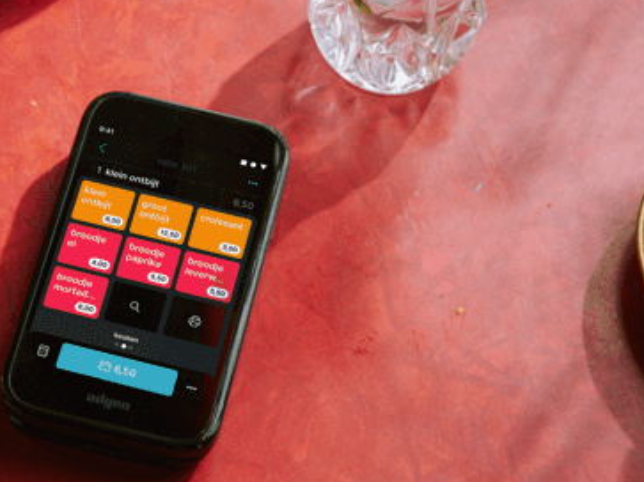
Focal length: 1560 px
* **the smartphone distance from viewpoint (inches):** 20.8
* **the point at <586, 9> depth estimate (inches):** 24.4
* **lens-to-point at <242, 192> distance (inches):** 21.4
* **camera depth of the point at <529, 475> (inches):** 20.8
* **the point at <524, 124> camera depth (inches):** 23.4
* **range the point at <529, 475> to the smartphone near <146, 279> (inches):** 5.7
